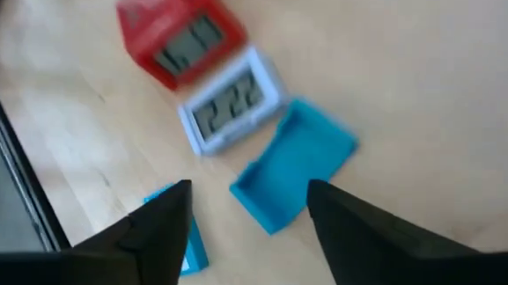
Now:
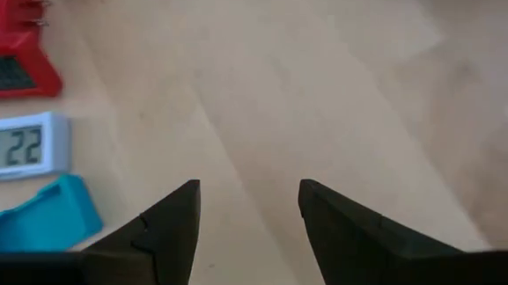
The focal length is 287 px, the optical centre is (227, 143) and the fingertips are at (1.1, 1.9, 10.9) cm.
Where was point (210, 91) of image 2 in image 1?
out of view
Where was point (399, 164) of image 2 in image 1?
out of view
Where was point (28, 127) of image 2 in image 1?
[239, 75]
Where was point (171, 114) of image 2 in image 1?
out of view
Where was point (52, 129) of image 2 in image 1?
[261, 62]
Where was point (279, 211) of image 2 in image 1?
out of view
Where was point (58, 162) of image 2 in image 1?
[280, 92]
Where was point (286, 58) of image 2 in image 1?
out of view
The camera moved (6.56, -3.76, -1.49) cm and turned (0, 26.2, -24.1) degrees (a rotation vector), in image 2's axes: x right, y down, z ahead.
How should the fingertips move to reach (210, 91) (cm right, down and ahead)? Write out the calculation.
Match in image 1: out of view, so can't triangulate
Depth ~ 16.8 cm
Right of the camera = (x - centre x) * depth / focal length = (210 - 227) * 16.8 / 287 = -1.0 cm
Down from the camera = (y - centre y) * depth / focal length = (91 - 143) * 16.8 / 287 = -3.0 cm
Offset = (right, down, depth) - fingertips = (-1.0, -3.0, 16.8) - (1.1, 1.9, 10.9) = (-2.1, -4.9, 5.9) cm
Is that point where the fingertips would close? no
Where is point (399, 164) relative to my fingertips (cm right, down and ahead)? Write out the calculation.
Match in image 1: out of view, so can't triangulate
Depth ~ 15.2 cm
Right of the camera = (x - centre x) * depth / focal length = (399 - 227) * 15.2 / 287 = 9.1 cm
Down from the camera = (y - centre y) * depth / focal length = (164 - 143) * 15.2 / 287 = 1.1 cm
Offset = (right, down, depth) - fingertips = (9.1, 1.1, 15.2) - (1.1, 1.9, 10.9) = (8.0, -0.8, 4.3) cm
Is that point where the fingertips would close? no
